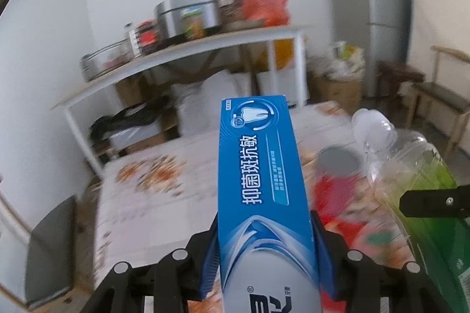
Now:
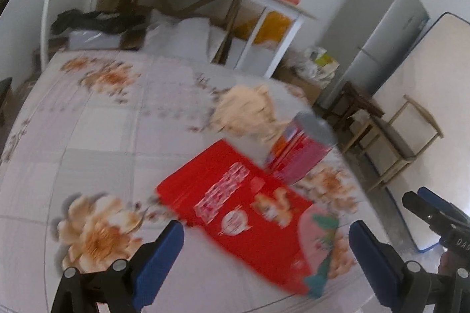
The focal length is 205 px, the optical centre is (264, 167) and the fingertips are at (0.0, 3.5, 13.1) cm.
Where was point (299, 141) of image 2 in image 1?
[327, 181]
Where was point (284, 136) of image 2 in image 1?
[317, 178]
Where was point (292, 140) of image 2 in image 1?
[323, 181]
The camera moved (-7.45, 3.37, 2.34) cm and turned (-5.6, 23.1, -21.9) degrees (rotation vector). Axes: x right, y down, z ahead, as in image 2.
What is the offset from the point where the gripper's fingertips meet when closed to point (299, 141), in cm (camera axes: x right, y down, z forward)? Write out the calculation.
Same point in image 1: (327, 181)
Lens distortion: small
With the camera's turn undone = (327, 181) rotated by (5.6, -23.1, 21.9) degrees = (239, 167)
Shift in x = 239 - 299 = -60 px
Pixels from centre = 239 - 264 = -25 px
Depth = (focal length * move right - pixels from centre * move ahead) / shift = (205 * (-7.45) - (-25) * 2.34) / (-60) = (-1527.25 - (-58.5)) / (-60) = -1468.75 / (-60) = 24.5 cm
Right of the camera = (x - centre x) * depth / focal length = (299 - 264) * 24.5 / 205 = 4.2 cm
Down from the camera = (y - centre y) * depth / focal length = (141 - 167) * 24.5 / 205 = -3.1 cm
From the fingertips = (right, down, depth) - fingertips = (4.2, -3.1, 24.5) - (0.0, 3.5, 13.1) = (4.2, -6.6, 11.4) cm
Between the fingers? no
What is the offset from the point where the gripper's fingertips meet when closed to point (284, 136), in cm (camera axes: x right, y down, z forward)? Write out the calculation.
Same point in image 1: (317, 178)
Lens distortion: small
With the camera's turn undone = (317, 178) rotated by (5.6, -23.1, 21.9) degrees = (231, 161)
Shift in x = 231 - 284 = -53 px
Pixels from centre = 231 - 264 = -33 px
Depth = (focal length * move right - pixels from centre * move ahead) / shift = (205 * (-7.45) - (-33) * 2.34) / (-53) = (-1527.25 - (-77.22)) / (-53) = -1450.03 / (-53) = 27.4 cm
Right of the camera = (x - centre x) * depth / focal length = (284 - 264) * 27.4 / 205 = 2.7 cm
Down from the camera = (y - centre y) * depth / focal length = (136 - 167) * 27.4 / 205 = -4.1 cm
From the fingertips = (right, down, depth) - fingertips = (2.7, -4.1, 27.4) - (0.0, 3.5, 13.1) = (2.7, -7.6, 14.3) cm
Between the fingers? no
